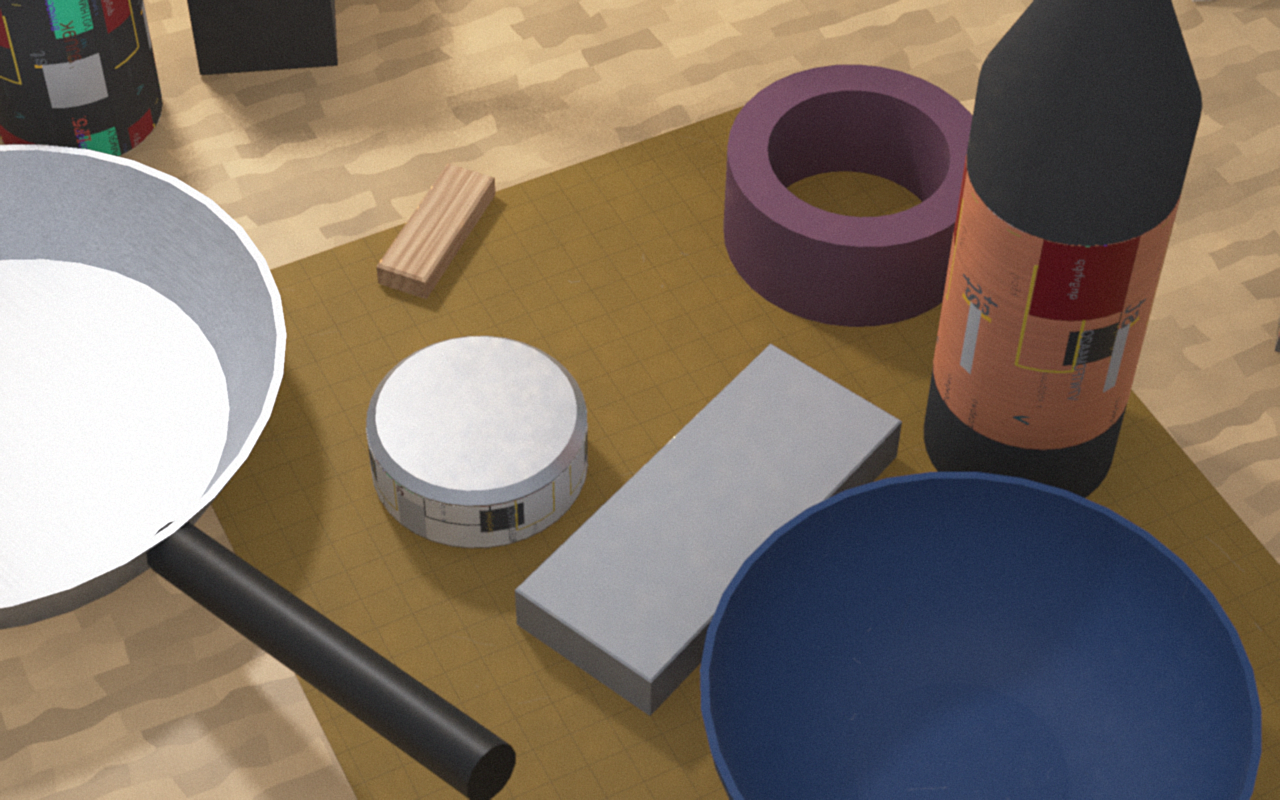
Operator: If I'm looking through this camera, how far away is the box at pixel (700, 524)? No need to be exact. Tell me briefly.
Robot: Depth: 890 millimetres.
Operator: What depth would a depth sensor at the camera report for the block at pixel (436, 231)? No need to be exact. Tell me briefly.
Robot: I'd estimate 1003 millimetres.
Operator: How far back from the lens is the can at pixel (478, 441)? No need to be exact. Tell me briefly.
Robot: Looks like 900 millimetres.
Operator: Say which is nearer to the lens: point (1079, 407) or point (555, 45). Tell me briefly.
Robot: Point (1079, 407), I think.
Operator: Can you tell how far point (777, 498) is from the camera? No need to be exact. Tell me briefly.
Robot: I'd say 899 millimetres.
